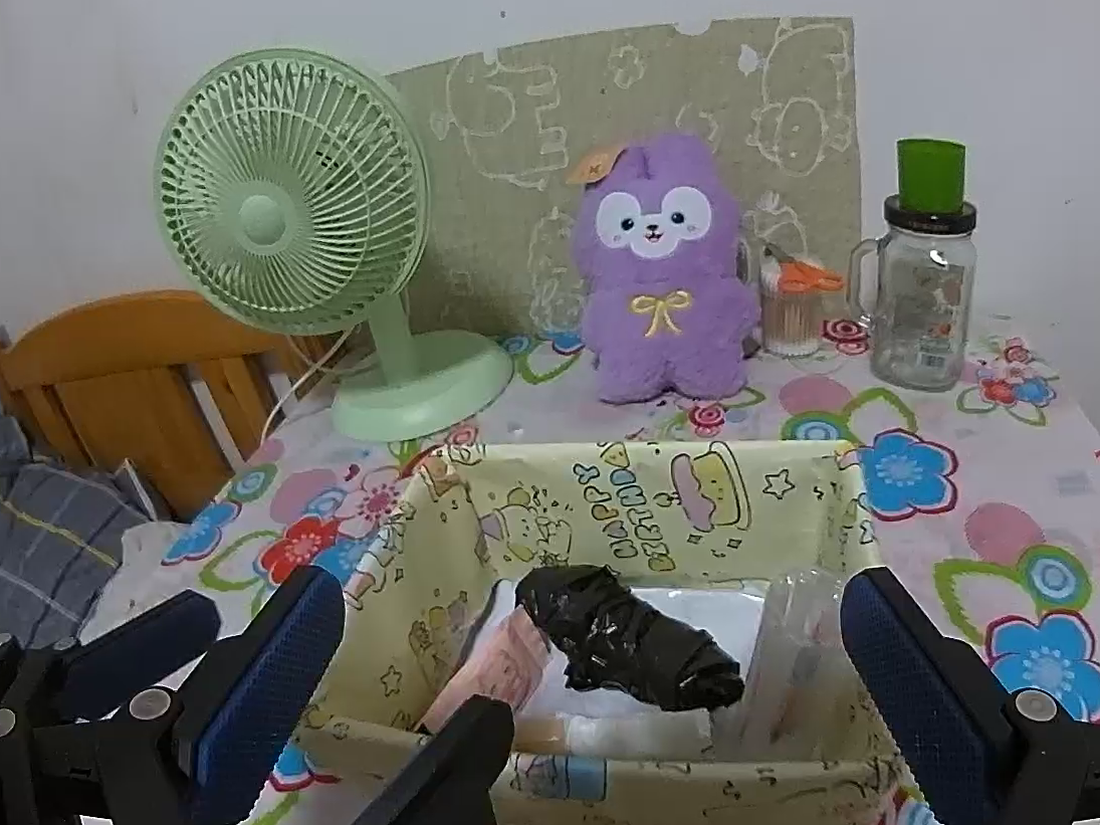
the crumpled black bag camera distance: 9.8 inches
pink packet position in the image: (486, 675)
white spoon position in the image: no white spoon visible
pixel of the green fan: (305, 233)
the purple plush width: 4.8 inches
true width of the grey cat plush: grey cat plush not found
